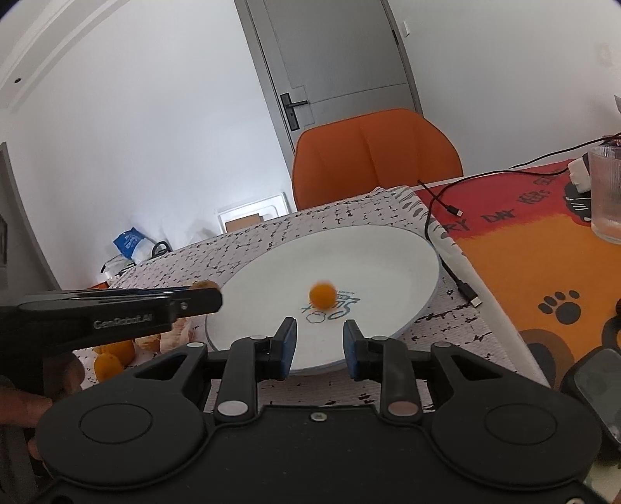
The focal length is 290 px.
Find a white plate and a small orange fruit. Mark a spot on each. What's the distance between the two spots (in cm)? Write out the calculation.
White plate: at (382, 270), depth ≈ 27.8 cm
Small orange fruit: at (322, 296), depth ≈ 24.8 cm
Gap across the image ≈ 6.3 cm
Depth gap = 27.8 - 24.8 = 3.0 cm
Total distance = sqrt(gap across the image^2 + depth gap^2) = sqrt(6.3^2 + 3.0^2) = 7.0 cm
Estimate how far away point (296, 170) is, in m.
0.745
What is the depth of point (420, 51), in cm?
118.9
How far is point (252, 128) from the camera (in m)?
1.613
